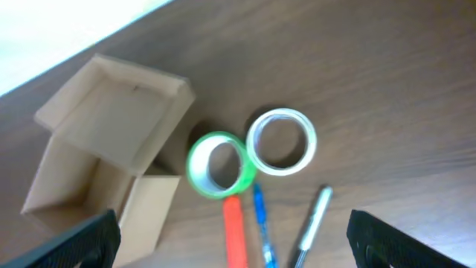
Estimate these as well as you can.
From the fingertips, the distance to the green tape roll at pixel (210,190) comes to 25.8 cm.
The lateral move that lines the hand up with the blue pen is 3.4 cm to the right.
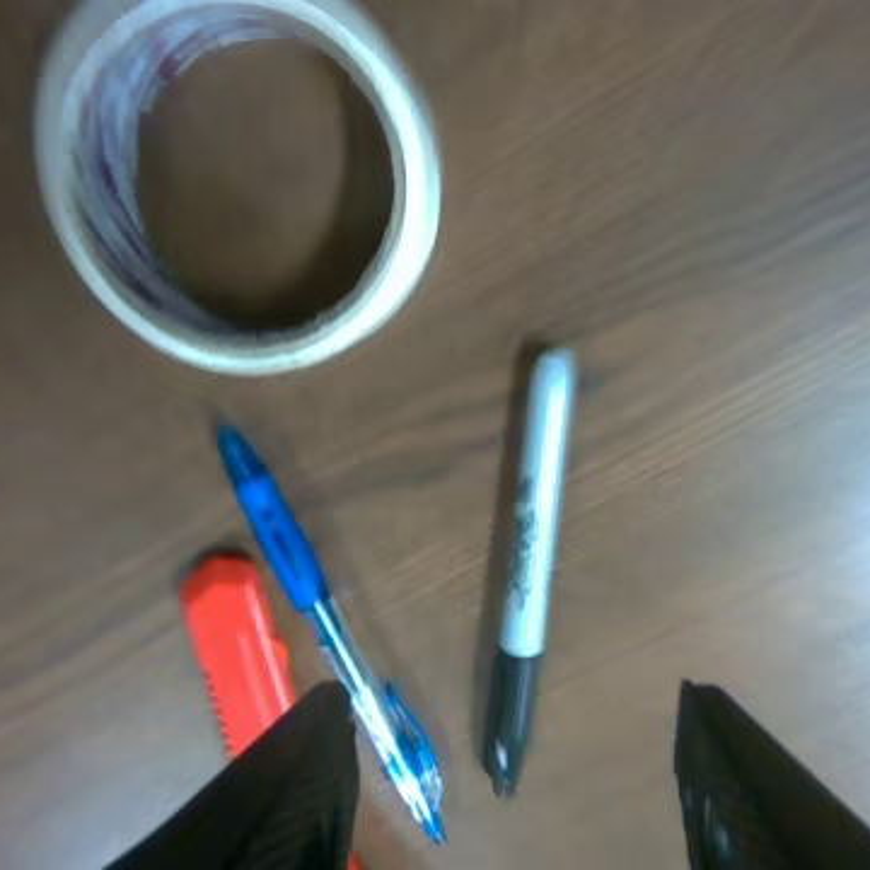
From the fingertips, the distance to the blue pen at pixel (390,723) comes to 16.1 cm.
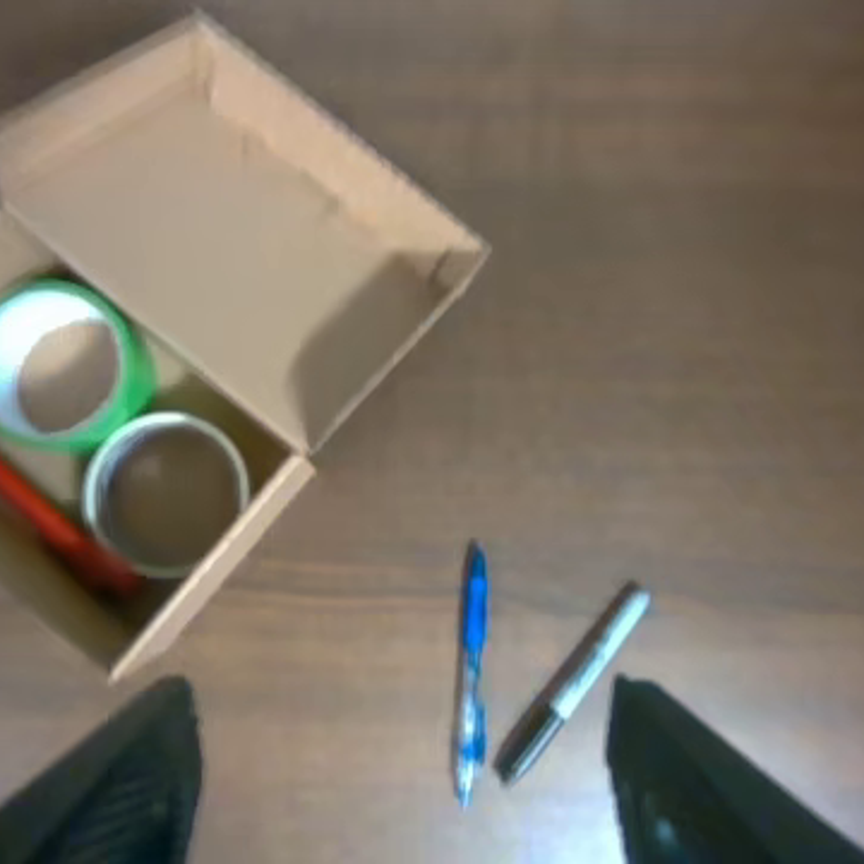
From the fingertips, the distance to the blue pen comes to 36.9 cm.
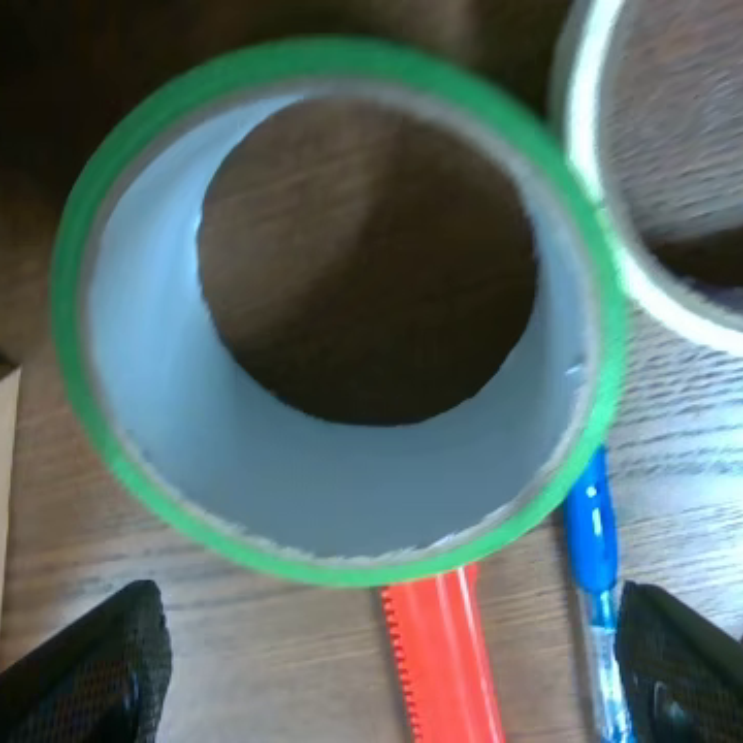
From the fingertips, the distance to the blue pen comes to 8.0 cm.
